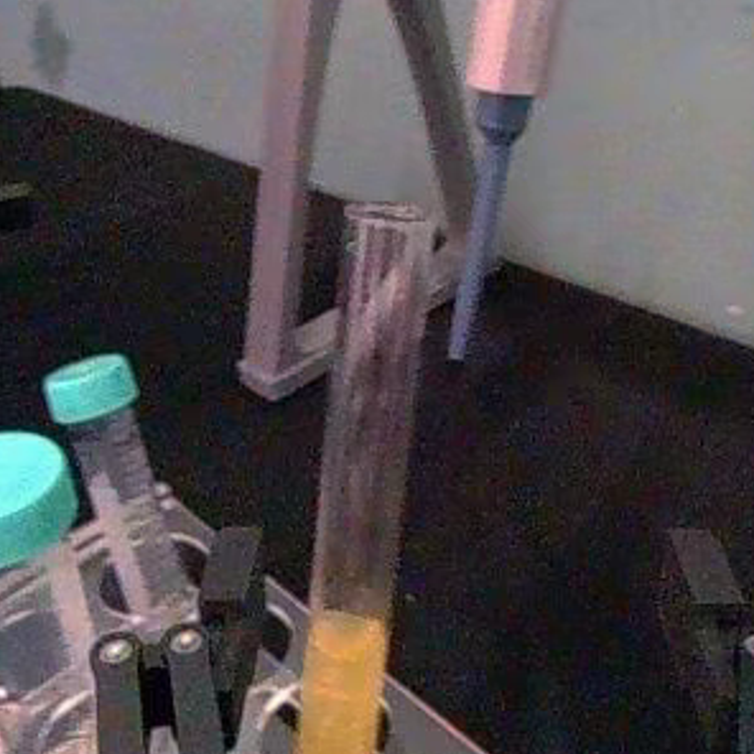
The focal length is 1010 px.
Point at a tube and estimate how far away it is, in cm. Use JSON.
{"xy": [370, 447], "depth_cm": 20.6}
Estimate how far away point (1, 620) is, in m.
0.223
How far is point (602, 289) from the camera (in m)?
0.528
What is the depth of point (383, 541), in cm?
21.4
